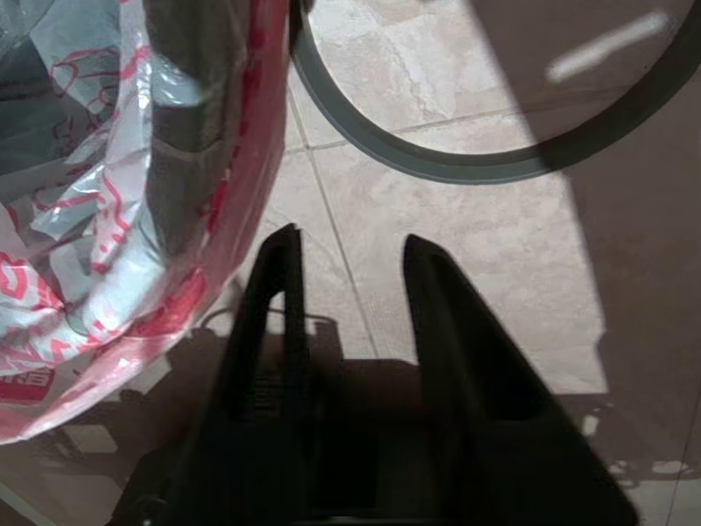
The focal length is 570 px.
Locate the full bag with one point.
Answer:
(12, 218)

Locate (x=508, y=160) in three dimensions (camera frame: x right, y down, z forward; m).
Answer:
(0.114, -0.074, 0.420)

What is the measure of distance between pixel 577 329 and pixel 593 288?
54 millimetres

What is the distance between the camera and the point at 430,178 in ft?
1.339

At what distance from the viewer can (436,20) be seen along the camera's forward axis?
36.1cm

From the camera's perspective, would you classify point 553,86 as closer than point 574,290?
Yes

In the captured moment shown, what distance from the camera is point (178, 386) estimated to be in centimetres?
64.5

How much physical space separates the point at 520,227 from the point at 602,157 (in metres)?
0.078

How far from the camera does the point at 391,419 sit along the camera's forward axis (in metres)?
0.634

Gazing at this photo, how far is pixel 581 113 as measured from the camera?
393mm

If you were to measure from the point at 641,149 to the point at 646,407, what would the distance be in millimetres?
317

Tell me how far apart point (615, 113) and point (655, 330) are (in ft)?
0.763

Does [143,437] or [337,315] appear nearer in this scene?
[337,315]

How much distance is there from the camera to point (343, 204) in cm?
45.7

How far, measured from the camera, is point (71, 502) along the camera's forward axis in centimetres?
89.5

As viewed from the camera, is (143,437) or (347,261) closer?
(347,261)

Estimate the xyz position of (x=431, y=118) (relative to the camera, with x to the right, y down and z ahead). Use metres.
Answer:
(0.056, -0.101, 0.404)

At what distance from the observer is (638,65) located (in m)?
0.369
